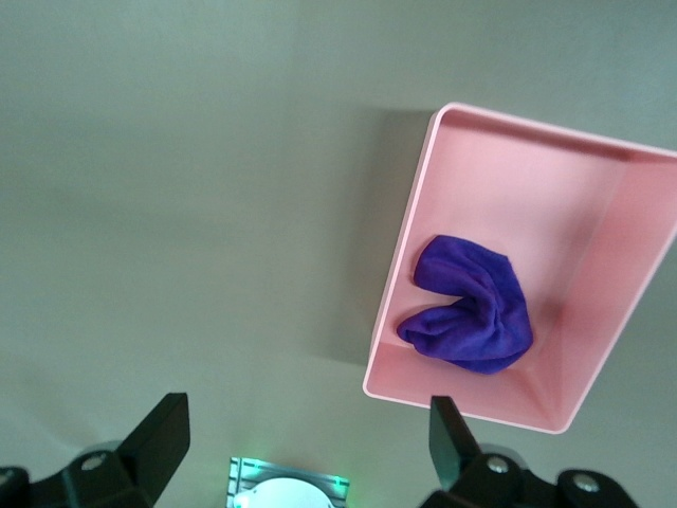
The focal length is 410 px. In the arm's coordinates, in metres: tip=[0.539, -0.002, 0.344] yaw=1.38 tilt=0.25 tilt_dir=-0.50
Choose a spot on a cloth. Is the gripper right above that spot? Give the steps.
Cloth: at (480, 333)
Where the gripper would land: (351, 205)
Gap right in the image ≈ 0.151 m
Gap up in the image ≈ -0.136 m
Image right, in the arm's axes = (cos(yaw), sin(yaw)) = (cos(1.38), sin(1.38)) = (0.190, 0.982)
Image up, in the arm's axes = (-sin(yaw), cos(yaw)) = (-0.982, 0.190)
Move = gap right × image right + gap up × image up = 0.151 × (0.190, 0.982) + (-0.136) × (-0.982, 0.190) = (0.162, 0.122) m
Target = tip + move = (0.539, -0.002) + (0.162, 0.122) = (0.701, 0.120) m
Distance to move = √(0.162² + 0.122²) = 0.203 m
Lined up (within 0.02 m)? 0.203 ≥ 0.02, so no
